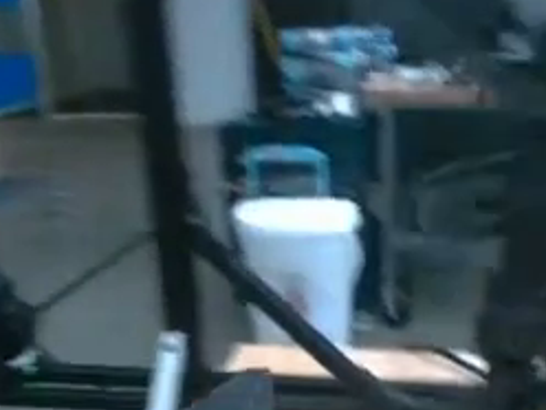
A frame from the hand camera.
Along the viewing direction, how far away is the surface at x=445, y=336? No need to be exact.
112 inches
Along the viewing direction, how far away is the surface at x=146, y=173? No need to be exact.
30 inches
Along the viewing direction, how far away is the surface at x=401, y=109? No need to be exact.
113 inches
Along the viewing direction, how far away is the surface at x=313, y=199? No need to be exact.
108 inches
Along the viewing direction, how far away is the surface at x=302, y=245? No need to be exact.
98 inches
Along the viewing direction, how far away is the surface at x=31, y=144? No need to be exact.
219 inches
